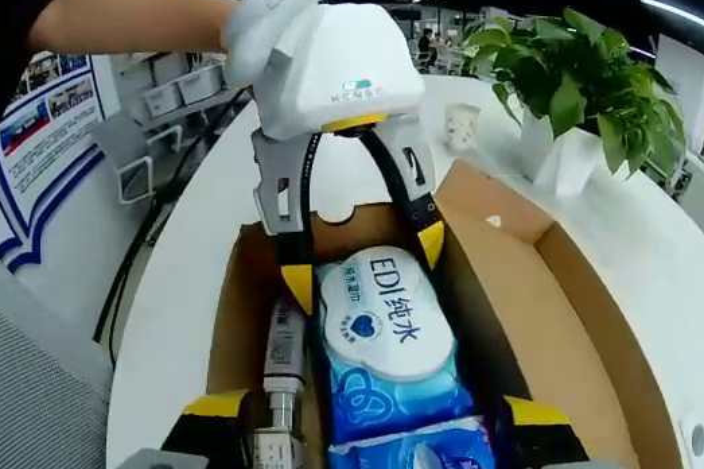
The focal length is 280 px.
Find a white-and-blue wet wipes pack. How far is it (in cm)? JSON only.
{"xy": [389, 342], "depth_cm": 15.6}
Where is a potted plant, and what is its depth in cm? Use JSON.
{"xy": [574, 77], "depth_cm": 23.6}
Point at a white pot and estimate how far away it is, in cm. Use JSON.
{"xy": [559, 165], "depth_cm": 35.7}
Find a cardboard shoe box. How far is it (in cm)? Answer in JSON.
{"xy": [512, 351], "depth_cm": 12.7}
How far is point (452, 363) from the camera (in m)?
0.152
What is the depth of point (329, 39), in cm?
7.7
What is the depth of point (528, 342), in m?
0.142
